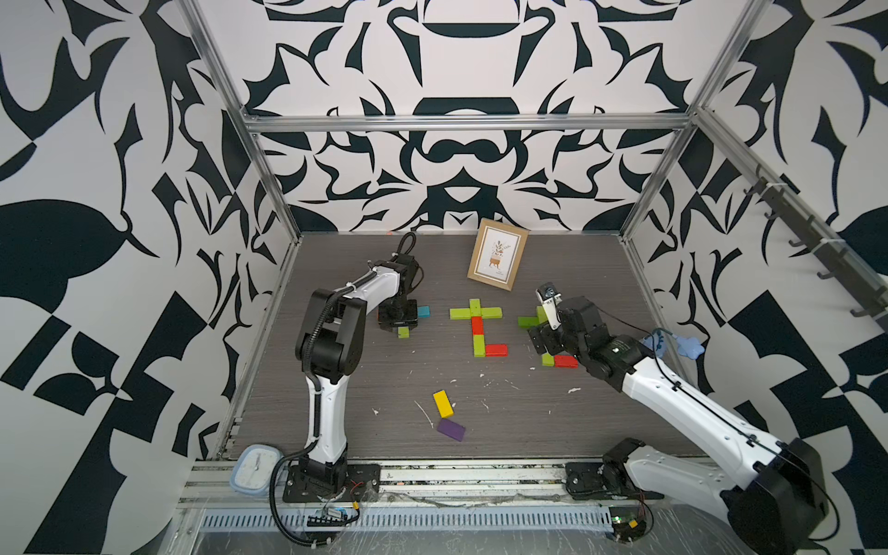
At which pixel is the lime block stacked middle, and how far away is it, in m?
(476, 308), 1.025 m
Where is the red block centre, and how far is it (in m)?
(477, 324), 0.998 m
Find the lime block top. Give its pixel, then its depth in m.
(455, 314), 1.011 m
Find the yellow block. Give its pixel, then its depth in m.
(442, 402), 0.859 m
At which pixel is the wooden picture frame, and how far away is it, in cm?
(498, 250), 105.5 cm
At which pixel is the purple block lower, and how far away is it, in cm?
(449, 427), 83.6 cm
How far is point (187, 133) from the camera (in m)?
0.757
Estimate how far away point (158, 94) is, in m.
0.694
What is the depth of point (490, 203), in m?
1.180
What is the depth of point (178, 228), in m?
0.735
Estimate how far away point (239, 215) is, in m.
0.961
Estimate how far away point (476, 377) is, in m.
0.910
